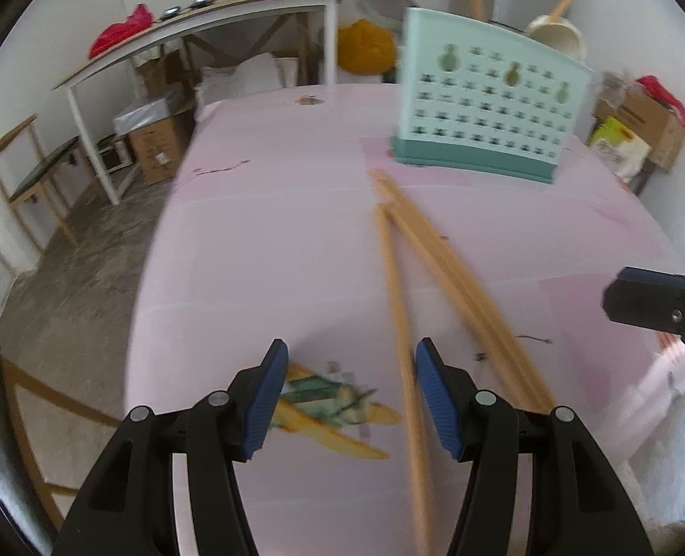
Query: Is distance camera to point column 515, row 144 smaller than 400 mm?
Result: Yes.
Query: What's the depth of the holder at column 484, row 106 in this frame?
Result: Roughly 186 mm.
Query: How far back from the lens is point column 357, row 408?
Result: Roughly 114 mm.
Query: Looking at this photo, what's the depth of point column 479, row 429?
Result: Roughly 64 mm.
